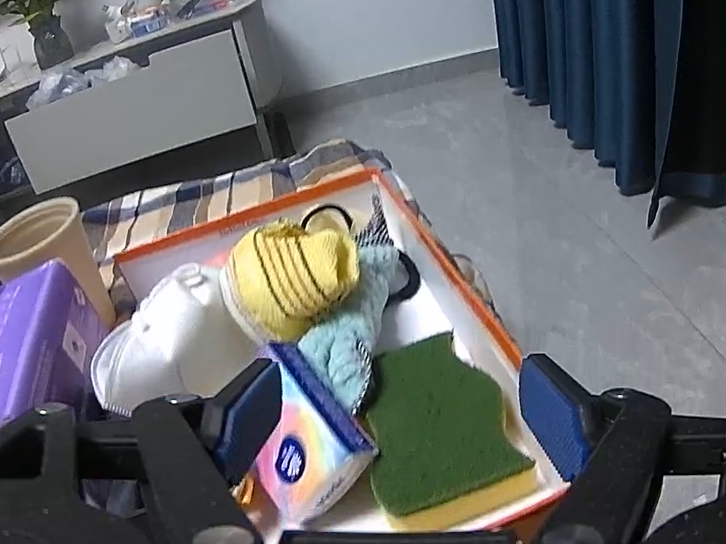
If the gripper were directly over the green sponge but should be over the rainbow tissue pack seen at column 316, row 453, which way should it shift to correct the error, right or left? left
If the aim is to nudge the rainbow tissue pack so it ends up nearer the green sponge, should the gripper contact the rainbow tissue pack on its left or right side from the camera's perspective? left
